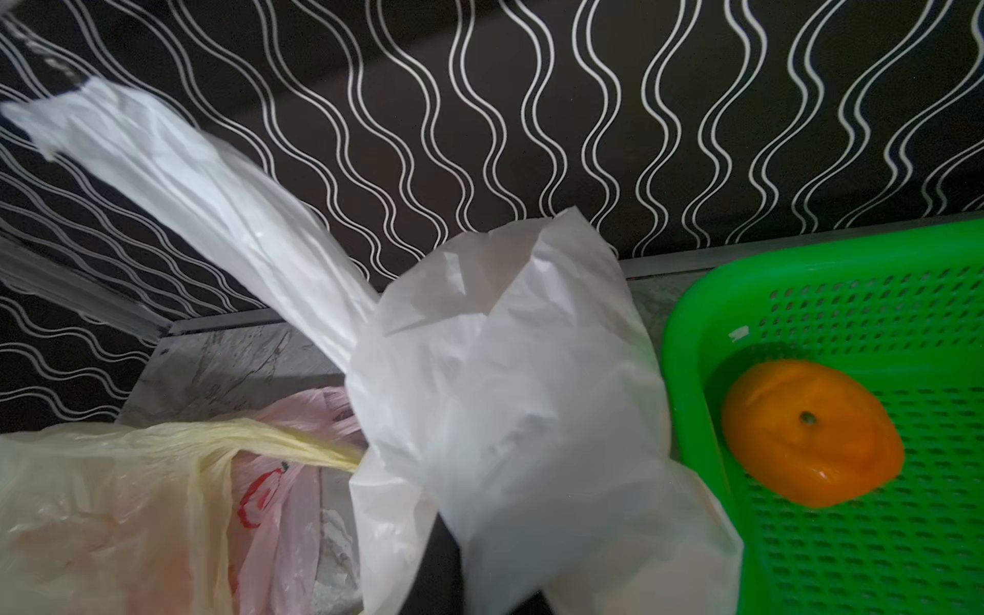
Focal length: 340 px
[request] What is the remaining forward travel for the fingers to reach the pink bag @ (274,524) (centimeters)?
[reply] The pink bag @ (274,524) is 12.8 centimeters ahead.
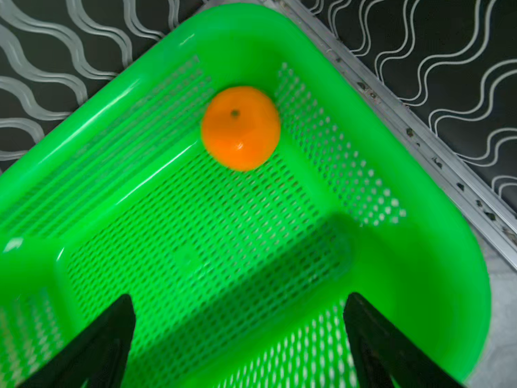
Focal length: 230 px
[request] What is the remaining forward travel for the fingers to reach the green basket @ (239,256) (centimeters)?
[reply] The green basket @ (239,256) is 11.6 centimeters ahead.
